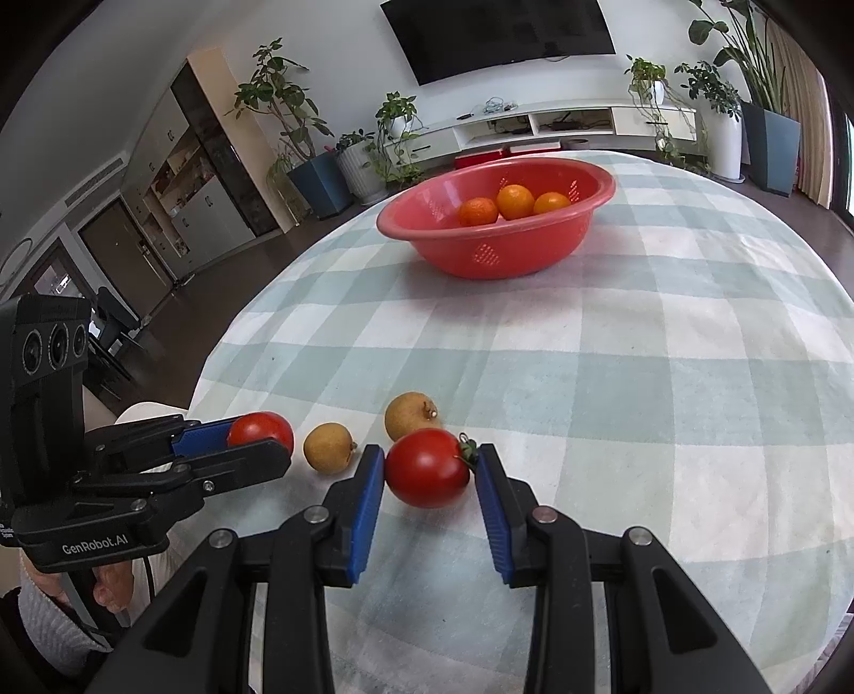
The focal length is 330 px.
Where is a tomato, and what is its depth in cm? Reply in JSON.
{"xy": [425, 468], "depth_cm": 11.1}
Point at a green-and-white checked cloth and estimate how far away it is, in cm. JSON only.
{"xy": [665, 379], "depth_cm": 13.6}
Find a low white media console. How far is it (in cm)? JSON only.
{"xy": [612, 124], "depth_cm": 122.8}
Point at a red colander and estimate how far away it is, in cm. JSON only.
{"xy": [502, 249], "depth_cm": 19.2}
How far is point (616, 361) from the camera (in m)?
0.155
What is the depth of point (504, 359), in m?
0.185
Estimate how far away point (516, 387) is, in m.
0.169
